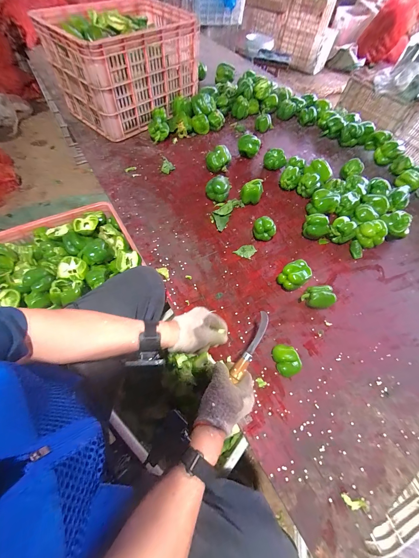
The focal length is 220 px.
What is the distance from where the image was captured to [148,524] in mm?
271

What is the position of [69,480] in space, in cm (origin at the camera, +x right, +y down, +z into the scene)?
(-14.2, 20.3, 22.6)

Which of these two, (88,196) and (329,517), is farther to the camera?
(88,196)

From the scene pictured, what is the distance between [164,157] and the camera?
847 millimetres

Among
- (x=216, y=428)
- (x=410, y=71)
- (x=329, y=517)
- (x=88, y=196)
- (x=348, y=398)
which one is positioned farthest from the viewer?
(x=410, y=71)

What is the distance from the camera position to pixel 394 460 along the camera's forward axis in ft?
1.40

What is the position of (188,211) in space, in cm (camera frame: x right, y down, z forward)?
(-6.8, -21.9, 72.9)

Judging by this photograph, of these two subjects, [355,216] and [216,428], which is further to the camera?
[355,216]

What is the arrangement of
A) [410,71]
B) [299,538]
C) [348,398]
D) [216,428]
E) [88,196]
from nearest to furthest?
[216,428] < [348,398] < [299,538] < [88,196] < [410,71]

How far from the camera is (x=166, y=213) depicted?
2.343ft

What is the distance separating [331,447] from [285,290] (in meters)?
0.34

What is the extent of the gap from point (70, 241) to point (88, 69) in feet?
1.76

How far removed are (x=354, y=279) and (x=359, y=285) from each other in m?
0.02

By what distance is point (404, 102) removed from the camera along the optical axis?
4.573 feet

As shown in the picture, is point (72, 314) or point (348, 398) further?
point (348, 398)

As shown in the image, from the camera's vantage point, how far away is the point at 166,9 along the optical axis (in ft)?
2.73

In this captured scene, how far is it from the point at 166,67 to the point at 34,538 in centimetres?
120.9

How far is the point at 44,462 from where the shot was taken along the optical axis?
21.0 cm

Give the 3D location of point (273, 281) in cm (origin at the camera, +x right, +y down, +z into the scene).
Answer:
(17.7, 0.7, 61.7)

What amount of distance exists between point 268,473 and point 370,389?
0.933ft

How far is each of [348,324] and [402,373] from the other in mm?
146

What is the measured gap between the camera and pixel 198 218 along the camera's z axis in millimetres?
716

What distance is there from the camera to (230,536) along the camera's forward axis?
0.951 ft
